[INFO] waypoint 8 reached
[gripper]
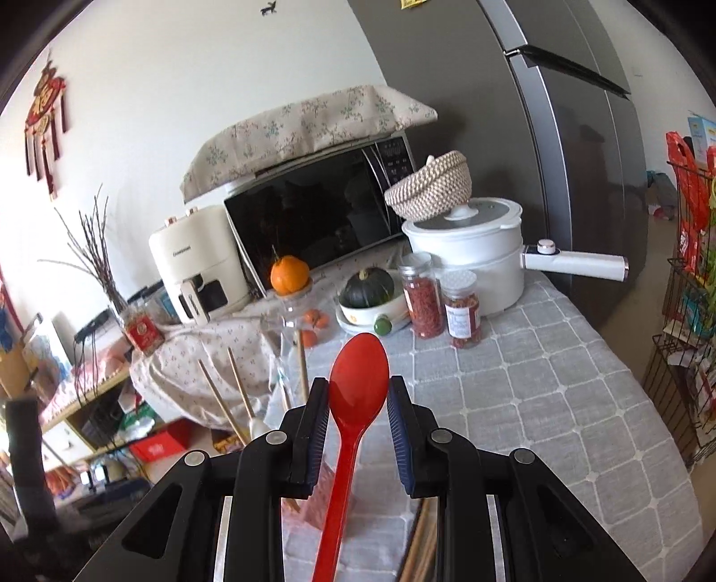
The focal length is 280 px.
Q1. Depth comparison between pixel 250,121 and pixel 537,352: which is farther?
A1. pixel 250,121

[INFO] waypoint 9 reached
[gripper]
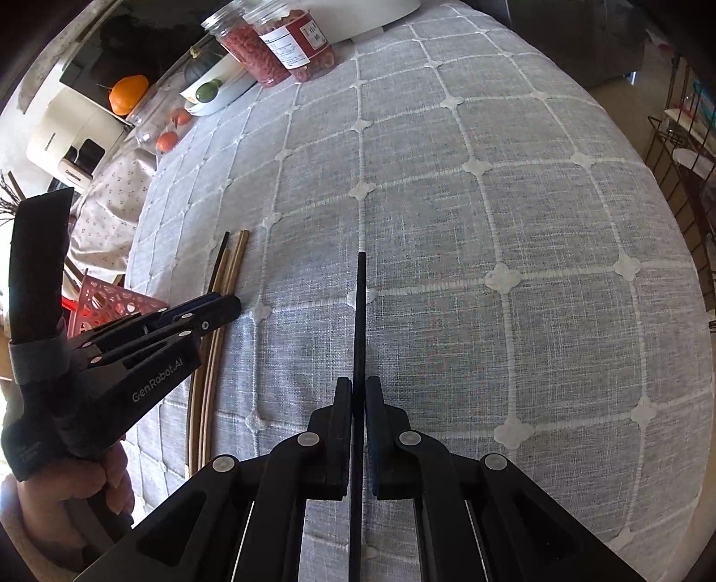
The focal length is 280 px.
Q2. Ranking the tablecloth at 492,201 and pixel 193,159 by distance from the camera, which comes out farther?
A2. pixel 193,159

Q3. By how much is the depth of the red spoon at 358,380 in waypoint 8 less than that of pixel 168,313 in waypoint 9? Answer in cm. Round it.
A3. 4 cm

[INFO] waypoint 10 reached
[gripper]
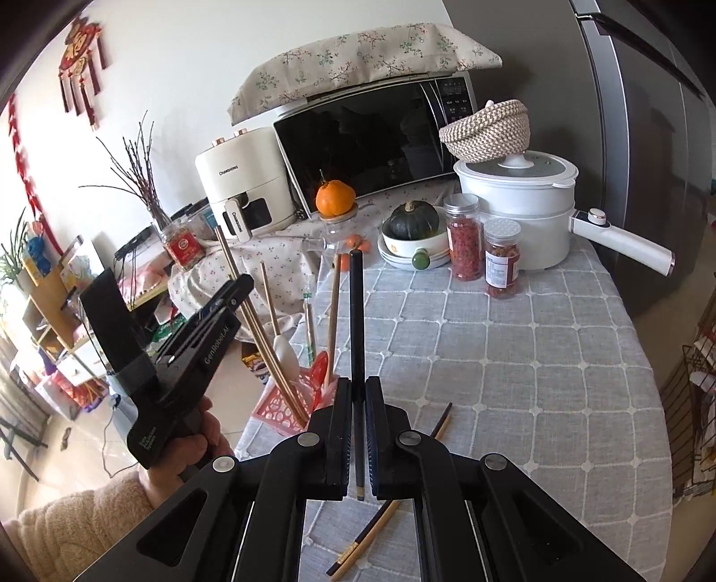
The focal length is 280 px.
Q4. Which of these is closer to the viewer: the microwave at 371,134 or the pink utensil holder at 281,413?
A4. the pink utensil holder

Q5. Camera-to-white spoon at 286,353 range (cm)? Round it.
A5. 28 cm

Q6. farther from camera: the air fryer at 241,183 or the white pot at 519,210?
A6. the air fryer

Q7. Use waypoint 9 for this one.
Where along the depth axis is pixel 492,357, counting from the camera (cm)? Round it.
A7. 11 cm

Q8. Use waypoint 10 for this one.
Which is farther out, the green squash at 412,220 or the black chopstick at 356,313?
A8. the green squash

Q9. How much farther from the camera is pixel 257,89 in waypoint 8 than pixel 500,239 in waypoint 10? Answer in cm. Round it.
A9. 29 cm

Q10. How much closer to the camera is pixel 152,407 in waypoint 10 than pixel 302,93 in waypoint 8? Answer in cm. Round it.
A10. 56 cm

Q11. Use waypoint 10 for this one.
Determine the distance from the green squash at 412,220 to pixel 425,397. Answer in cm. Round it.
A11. 32 cm

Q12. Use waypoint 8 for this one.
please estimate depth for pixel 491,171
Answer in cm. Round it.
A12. 57 cm

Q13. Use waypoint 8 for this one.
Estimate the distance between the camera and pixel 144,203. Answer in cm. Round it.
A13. 66 cm

